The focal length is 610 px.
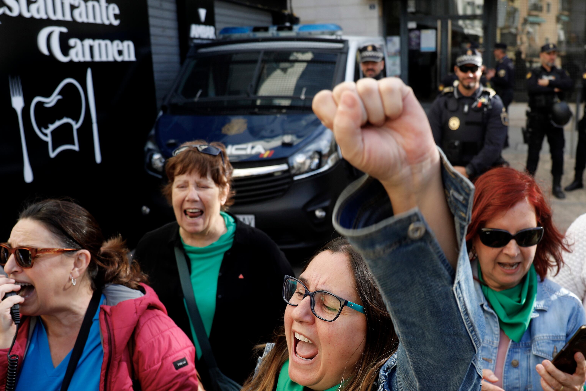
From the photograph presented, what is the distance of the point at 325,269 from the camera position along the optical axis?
1.55m

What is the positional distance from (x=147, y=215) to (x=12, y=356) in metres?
4.41

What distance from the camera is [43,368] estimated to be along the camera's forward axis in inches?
79.6

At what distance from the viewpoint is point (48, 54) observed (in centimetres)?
633

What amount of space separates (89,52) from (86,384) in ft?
18.6

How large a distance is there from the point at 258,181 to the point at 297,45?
2.32 meters

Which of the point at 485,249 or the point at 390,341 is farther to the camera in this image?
the point at 485,249

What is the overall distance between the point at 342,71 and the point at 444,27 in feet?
32.5

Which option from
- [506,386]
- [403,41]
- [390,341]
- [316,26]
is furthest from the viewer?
[403,41]

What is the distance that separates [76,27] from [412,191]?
6.59 meters

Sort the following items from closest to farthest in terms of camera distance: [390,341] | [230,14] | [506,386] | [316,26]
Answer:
[390,341]
[506,386]
[316,26]
[230,14]

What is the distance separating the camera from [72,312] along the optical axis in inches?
82.6

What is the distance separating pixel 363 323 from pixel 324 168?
15.6 feet

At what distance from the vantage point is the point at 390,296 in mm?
939

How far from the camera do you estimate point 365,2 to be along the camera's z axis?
16468 millimetres

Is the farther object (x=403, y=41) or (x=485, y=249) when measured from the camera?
(x=403, y=41)

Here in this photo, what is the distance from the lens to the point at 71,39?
21.9ft

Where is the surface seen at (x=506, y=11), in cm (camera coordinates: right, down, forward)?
(545, -467, 1547)

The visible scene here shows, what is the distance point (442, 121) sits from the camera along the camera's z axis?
21.6 ft

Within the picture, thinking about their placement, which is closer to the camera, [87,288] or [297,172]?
[87,288]

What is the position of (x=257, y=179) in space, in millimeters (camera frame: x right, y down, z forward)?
(-347, -155, 6132)

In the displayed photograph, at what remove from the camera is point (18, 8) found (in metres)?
5.93

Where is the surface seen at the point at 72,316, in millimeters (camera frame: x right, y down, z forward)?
(-742, 410, 2101)
